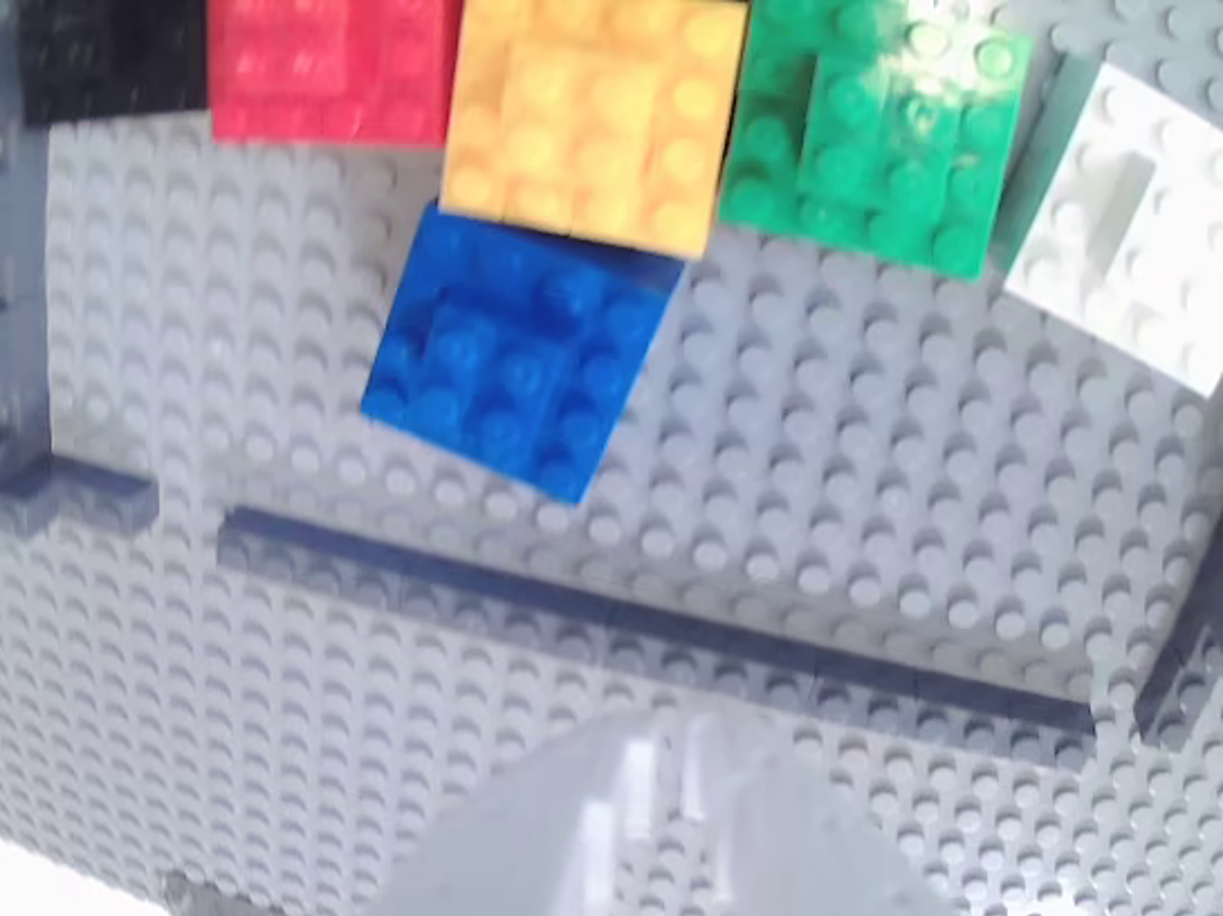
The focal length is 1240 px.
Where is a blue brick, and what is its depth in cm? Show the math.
Location: (517, 337)
Edges: (397, 291), (631, 385)
Span in the image = √((631 - 397)² + (385 - 291)²) = 252 px
Actual span ≈ 3.1 cm
Depth = focal length × actual span / span in the image = 1240 × 3.1 / 252 = 15.3 cm
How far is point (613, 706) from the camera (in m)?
0.200
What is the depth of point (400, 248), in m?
0.172
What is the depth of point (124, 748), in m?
0.233
